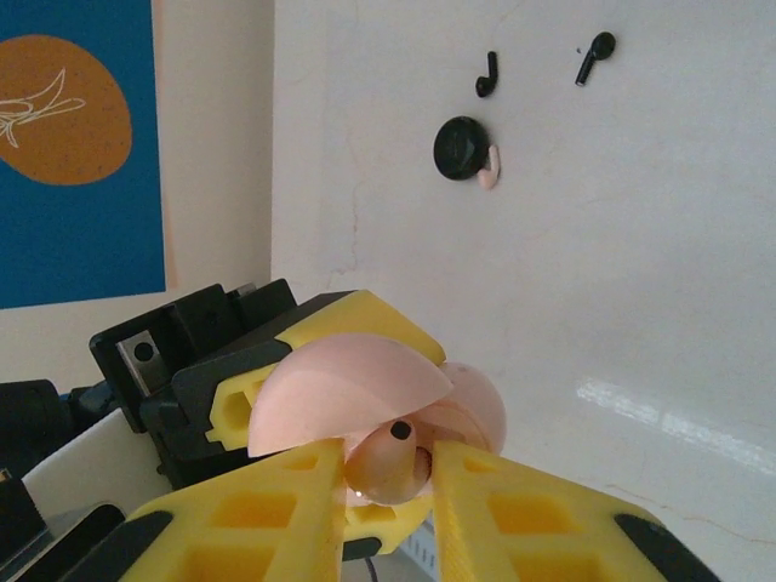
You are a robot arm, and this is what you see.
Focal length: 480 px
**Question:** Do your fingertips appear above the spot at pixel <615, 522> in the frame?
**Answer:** Yes.

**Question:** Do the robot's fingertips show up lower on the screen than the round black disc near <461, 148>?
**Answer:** Yes.

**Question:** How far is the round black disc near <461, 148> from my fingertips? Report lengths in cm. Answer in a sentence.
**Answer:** The round black disc near <461, 148> is located 31.3 cm from the end effector's fingertips.

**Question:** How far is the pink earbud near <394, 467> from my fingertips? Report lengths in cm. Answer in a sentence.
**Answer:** The pink earbud near <394, 467> is located 1.0 cm from the end effector's fingertips.

